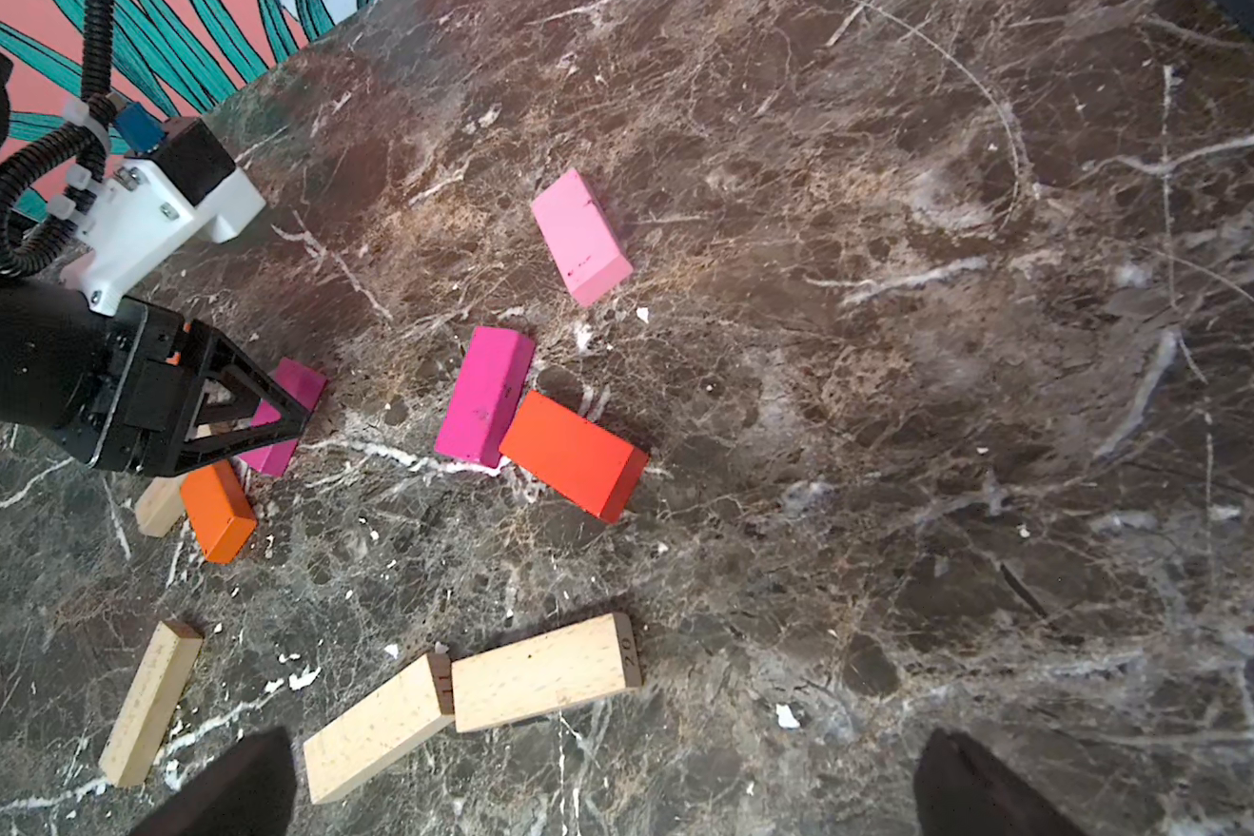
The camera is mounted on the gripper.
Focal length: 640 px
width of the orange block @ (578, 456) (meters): 0.029
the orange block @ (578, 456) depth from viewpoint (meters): 0.261
